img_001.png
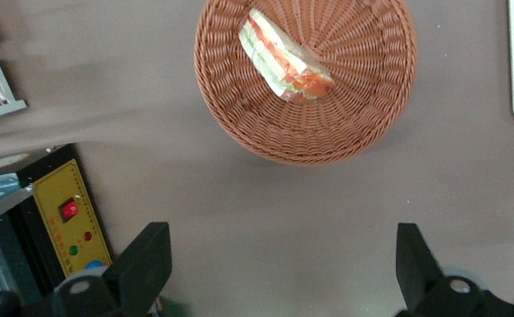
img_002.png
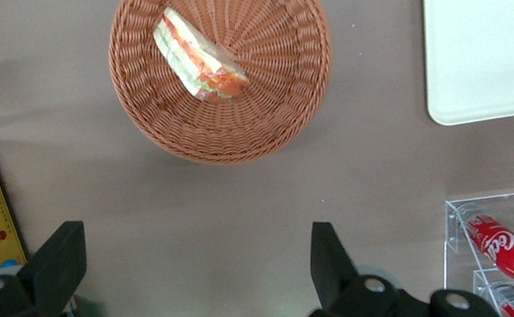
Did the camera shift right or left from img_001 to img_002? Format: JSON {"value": "right"}
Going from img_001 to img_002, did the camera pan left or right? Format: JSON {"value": "right"}
